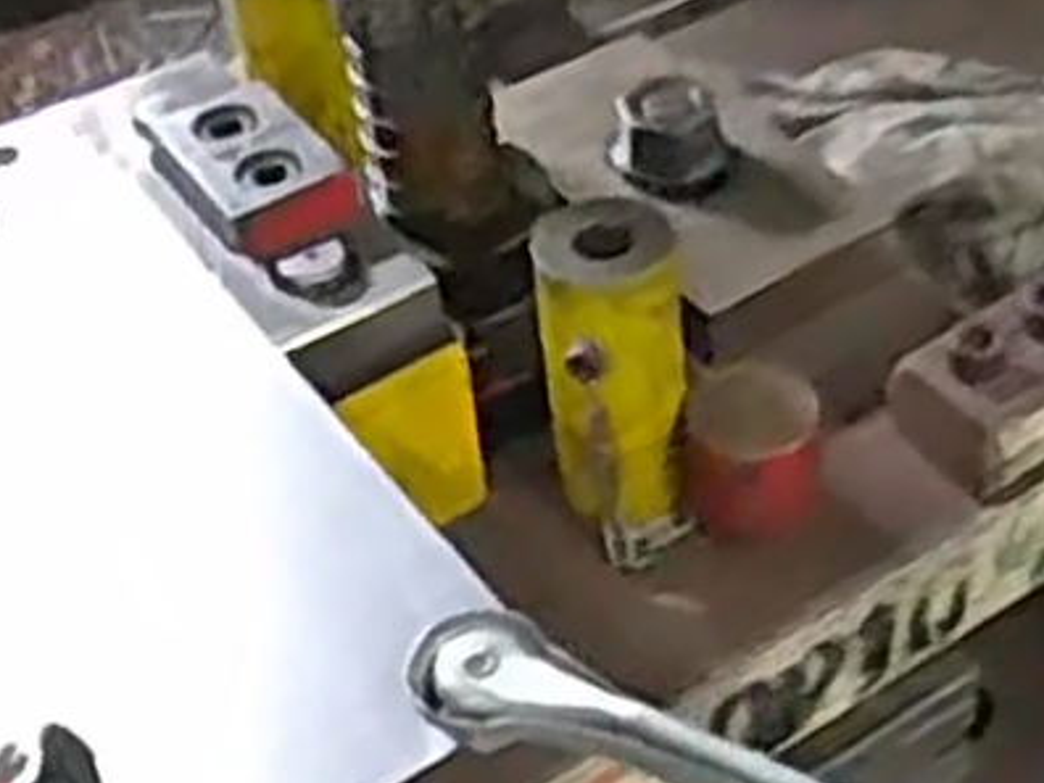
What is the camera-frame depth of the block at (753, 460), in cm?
56.6
